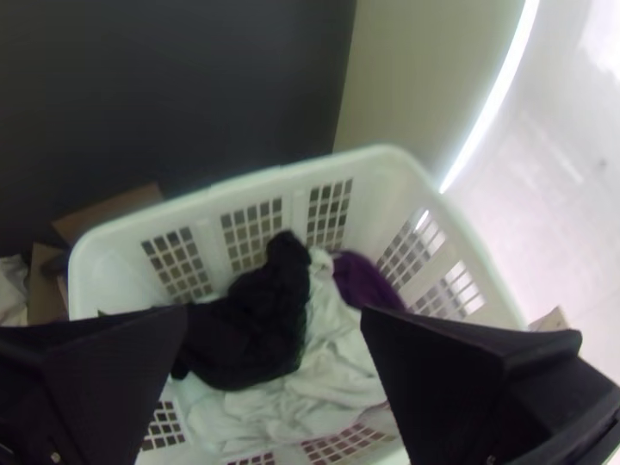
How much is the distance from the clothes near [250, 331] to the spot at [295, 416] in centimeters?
15.1
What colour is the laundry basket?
The laundry basket is white.
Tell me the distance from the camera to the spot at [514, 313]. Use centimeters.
33.7
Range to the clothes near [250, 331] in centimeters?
42.6
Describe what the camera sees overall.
A plastic laundry basket with grid-like openings in its sides holds a loose pile of fabric items. Two dark gripper fingers reach in from the bottom corners of the view. Behind the basket are a dark surface and some cardboard, with a bright area on the right.
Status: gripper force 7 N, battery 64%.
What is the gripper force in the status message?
The gripper force is 7 N.
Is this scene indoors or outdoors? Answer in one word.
Indoors
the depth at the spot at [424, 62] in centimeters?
64.6
